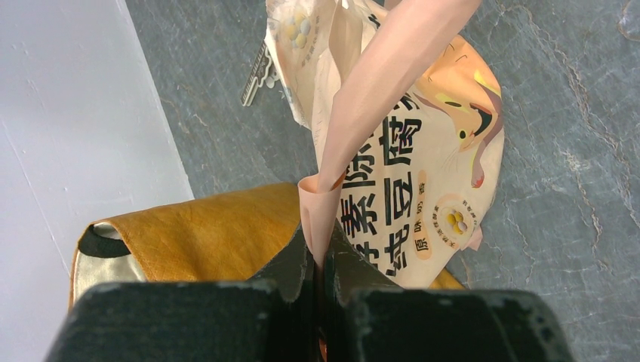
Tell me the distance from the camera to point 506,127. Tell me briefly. The distance between the lens and point 506,127 is 28.9 cm.
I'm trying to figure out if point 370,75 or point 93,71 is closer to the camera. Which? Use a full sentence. Of point 370,75 and point 93,71, the lower depth value goes to point 370,75.
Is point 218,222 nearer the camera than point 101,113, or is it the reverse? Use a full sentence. When point 218,222 and point 101,113 are compared by distance to the camera, the closer is point 218,222.
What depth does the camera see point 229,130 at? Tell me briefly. The range from the camera to point 229,130 is 53.5 cm.
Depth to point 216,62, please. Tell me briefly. In camera coordinates, point 216,62 has a depth of 50.4 cm.
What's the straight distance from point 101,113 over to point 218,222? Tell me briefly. Point 101,113 and point 218,222 are 50.0 cm apart.
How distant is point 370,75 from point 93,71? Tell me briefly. From point 93,71 to point 370,75 it is 68.1 cm.
